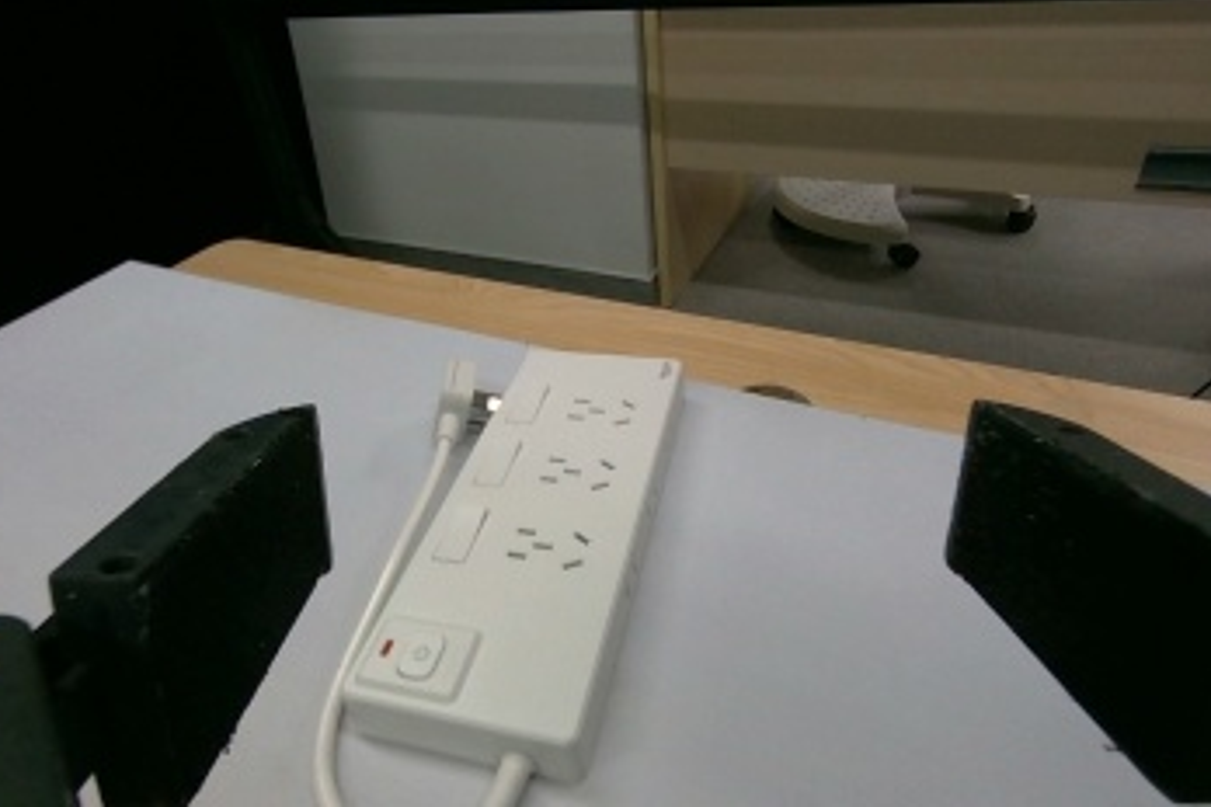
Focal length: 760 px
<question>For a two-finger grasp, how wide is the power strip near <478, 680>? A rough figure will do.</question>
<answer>0.09 meters</answer>
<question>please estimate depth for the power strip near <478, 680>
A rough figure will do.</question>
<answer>0.25 meters</answer>
